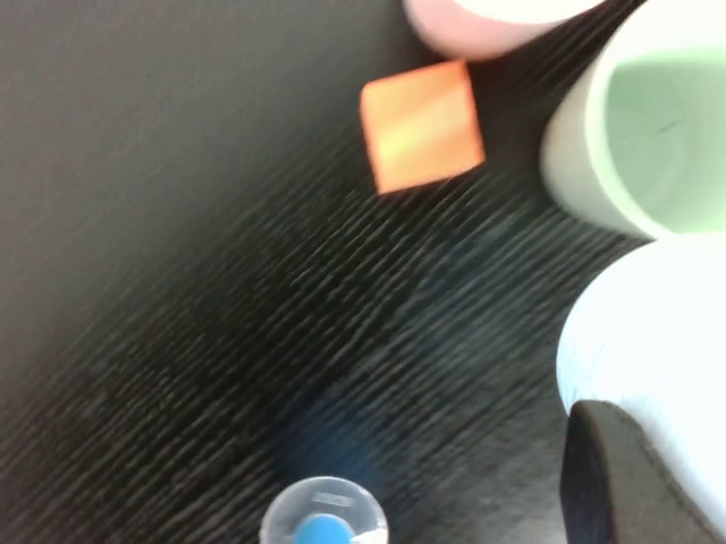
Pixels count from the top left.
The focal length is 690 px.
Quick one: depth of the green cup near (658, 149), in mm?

297 mm

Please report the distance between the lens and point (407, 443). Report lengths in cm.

30.2 cm

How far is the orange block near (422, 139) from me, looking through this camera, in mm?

280 mm

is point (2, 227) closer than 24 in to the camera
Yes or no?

Yes

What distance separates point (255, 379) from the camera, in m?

0.300 m

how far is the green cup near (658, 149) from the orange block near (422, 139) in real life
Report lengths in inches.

4.1 in

